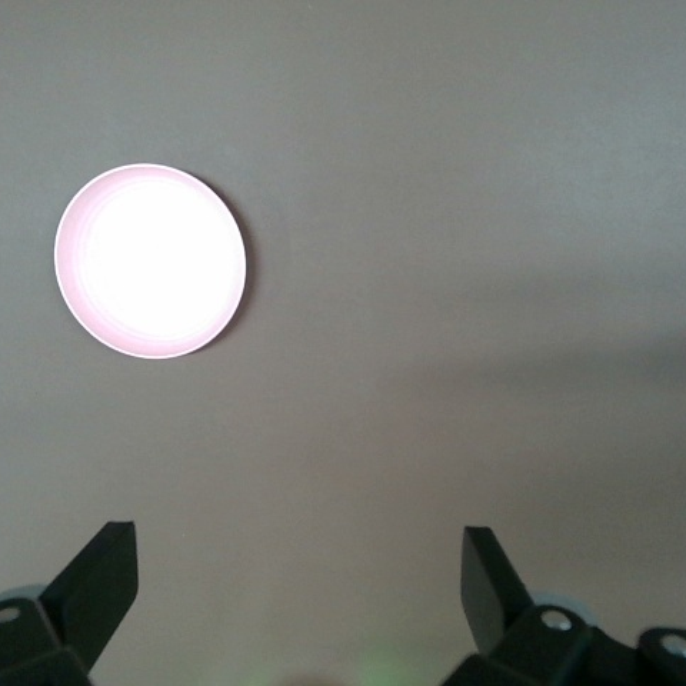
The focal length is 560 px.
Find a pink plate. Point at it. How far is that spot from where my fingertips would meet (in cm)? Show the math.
Where the fingertips would meet: pixel (299, 558), depth ≈ 16.4 cm
Pink plate: pixel (150, 249), depth ≈ 57.8 cm
Forward = object depth − fingertip depth = 57.8 − 16.4 = 41.4 cm
Right of the fingertips ≈ -18.2 cm
Down from the fingertips ≈ -16.7 cm
Straight-line distance = √(forward² + right² + down²) = √(41.4² + (-18.2)² + (-16.7)²) = 48.2 cm
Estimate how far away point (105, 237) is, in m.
0.573
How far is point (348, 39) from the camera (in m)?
0.543
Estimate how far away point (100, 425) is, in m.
0.623
